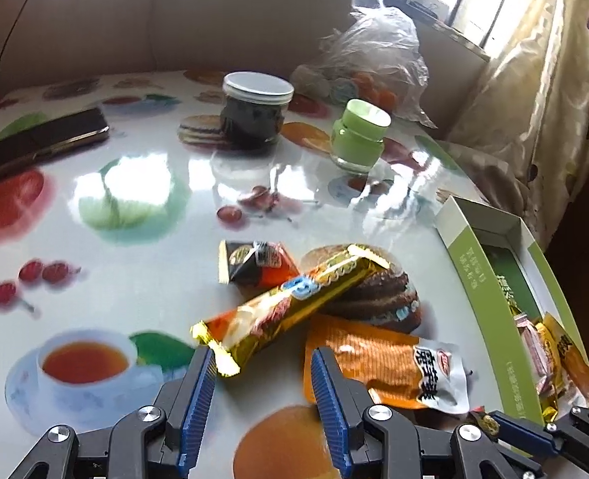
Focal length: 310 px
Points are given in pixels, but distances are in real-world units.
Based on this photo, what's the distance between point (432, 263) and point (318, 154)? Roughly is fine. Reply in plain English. The straight-line distance between point (432, 263) and point (318, 154) is 16 cm.
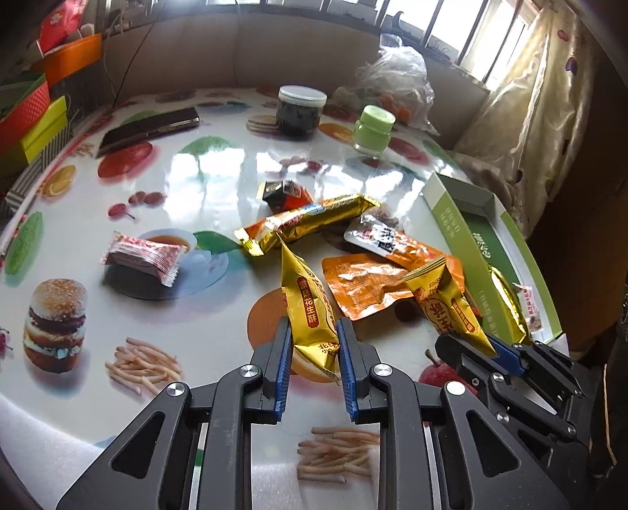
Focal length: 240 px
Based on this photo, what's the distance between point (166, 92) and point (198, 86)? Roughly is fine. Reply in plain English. The straight-line distance between point (166, 92) and point (198, 86) is 8 cm.
